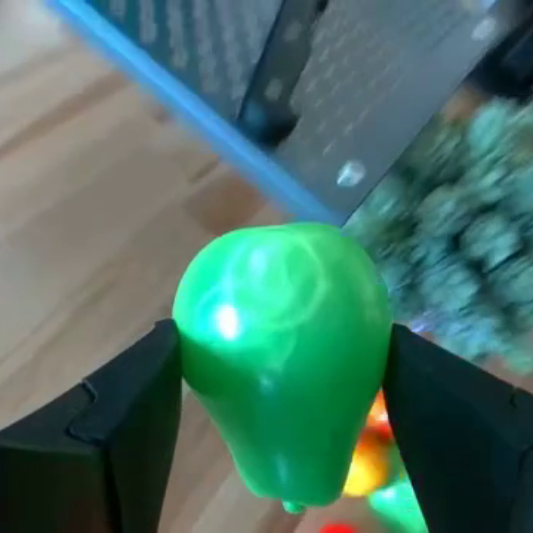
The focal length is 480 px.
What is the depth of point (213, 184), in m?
0.334
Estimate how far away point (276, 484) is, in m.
0.100
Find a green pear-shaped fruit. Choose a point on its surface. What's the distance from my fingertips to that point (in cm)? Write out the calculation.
Where the fingertips would meet: pixel (281, 354), depth ≈ 11.0 cm
Green pear-shaped fruit: pixel (282, 301), depth ≈ 9.1 cm
Ahead = object depth − fingertip depth = 9.1 − 11.0 = -1.9 cm
Right of the fingertips ≈ -0.2 cm
Down from the fingertips ≈ -1.3 cm
Straight-line distance = √(ahead² + right² + down²) = √((-1.9)² + (-0.2)² + (-1.3)²) = 2.3 cm
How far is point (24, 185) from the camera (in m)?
0.287
